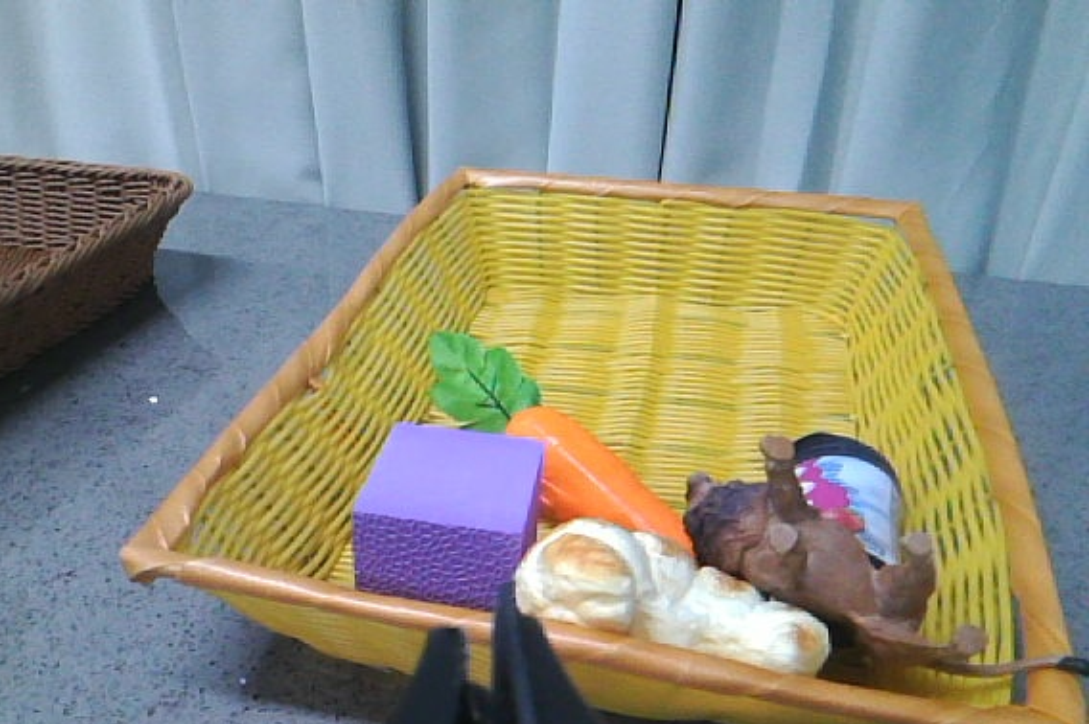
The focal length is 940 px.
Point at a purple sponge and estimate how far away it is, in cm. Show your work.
Location: (447, 502)
Edge pixels: (355, 503), (536, 527)
Span in pixels = sqrt((536 - 355)**2 + (527 - 503)**2) = 183 px
Actual span ~ 6.2 cm
Depth = focal length * actual span / span in pixels = 940 * 6.2 / 183 = 31.8 cm
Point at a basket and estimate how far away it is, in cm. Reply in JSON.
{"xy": [698, 320], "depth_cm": 58.7}
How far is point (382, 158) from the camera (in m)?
0.770
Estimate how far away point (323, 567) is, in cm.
38.6
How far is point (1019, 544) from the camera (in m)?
0.321
